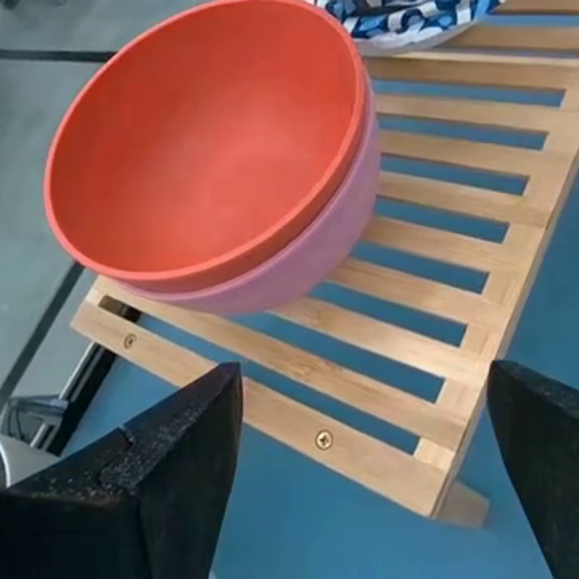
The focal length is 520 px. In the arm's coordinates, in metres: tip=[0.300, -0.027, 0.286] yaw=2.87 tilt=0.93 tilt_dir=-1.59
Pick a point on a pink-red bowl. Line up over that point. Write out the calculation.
Pink-red bowl: pixel (206, 153)
Going straight down, the gripper lands at: (440, 491)
Gap right in the image ≈ -0.097 m
Gap up in the image ≈ 0.169 m
Image right, in the arm's axes = (cos(yaw), sin(yaw)) = (cos(2.87), sin(2.87)) = (-0.963, 0.268)
Image up, in the arm's axes = (-sin(yaw), cos(yaw)) = (-0.268, -0.963)
Move = gap right * image right + gap up * image up = -0.097 * (-0.963, 0.268) + 0.169 * (-0.268, -0.963) = (0.048, -0.189) m
Target = tip + move = (0.300, -0.027) + (0.048, -0.189) = (0.348, -0.216) m
Length of the move = sqrt(0.048^2 + (-0.189)^2) = 0.195 m
Lined up already (within 0.02 m)? 0.195 >= 0.02, so no
